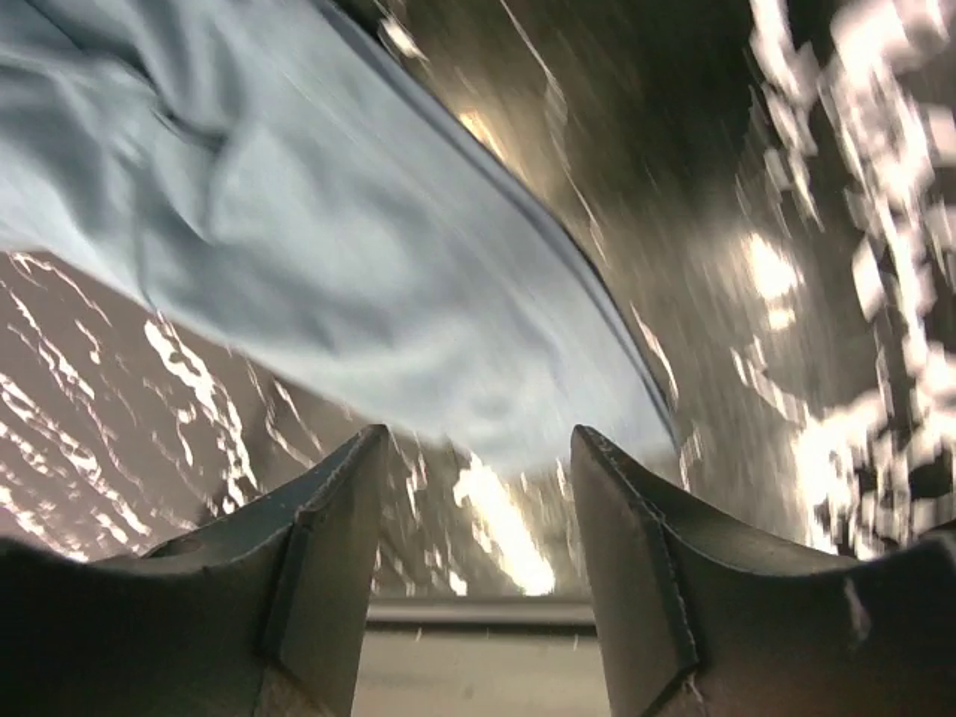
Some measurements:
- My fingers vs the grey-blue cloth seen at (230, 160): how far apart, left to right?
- Estimate: 8.2 centimetres to the left.
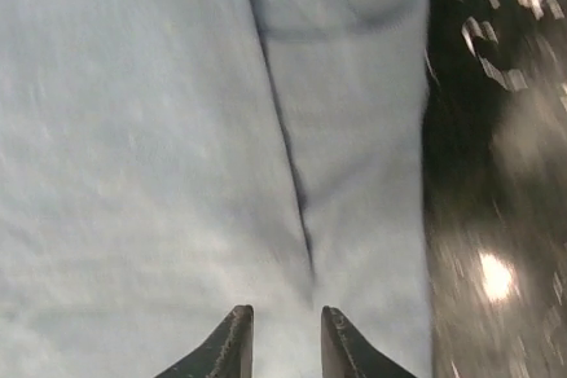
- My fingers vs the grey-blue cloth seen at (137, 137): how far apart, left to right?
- Estimate: 5.8 centimetres to the left.
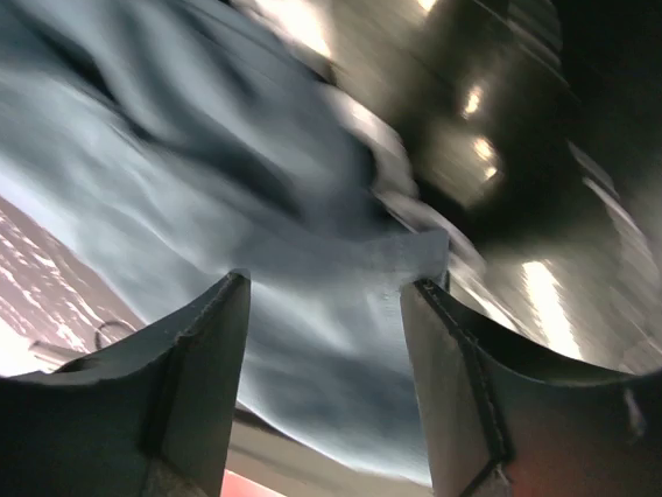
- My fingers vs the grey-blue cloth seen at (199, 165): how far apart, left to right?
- Estimate: 4.1 centimetres to the left.
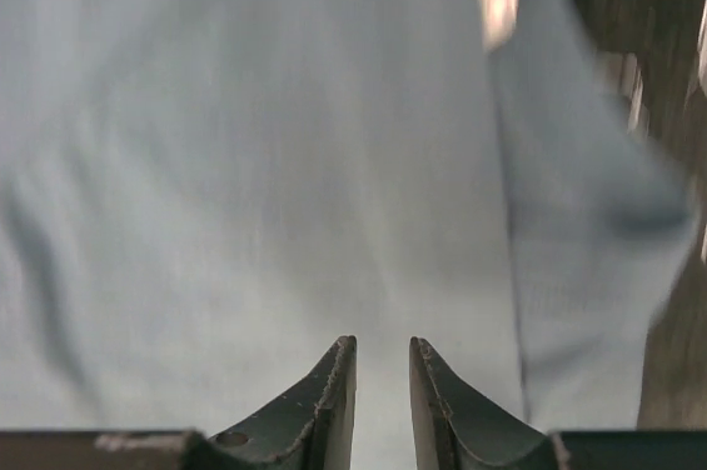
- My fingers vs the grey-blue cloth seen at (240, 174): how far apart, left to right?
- Estimate: 5.1 centimetres to the left.
